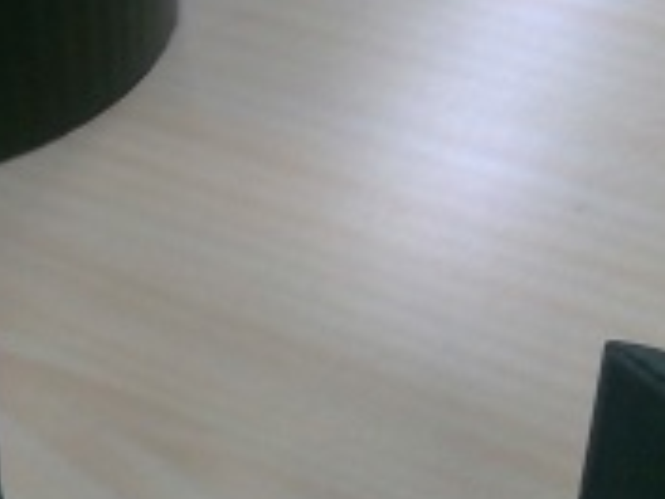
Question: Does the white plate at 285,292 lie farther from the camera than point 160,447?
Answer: I can't tell, because I don't see any white plate.

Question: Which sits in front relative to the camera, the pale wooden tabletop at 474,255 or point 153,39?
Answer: The pale wooden tabletop at 474,255

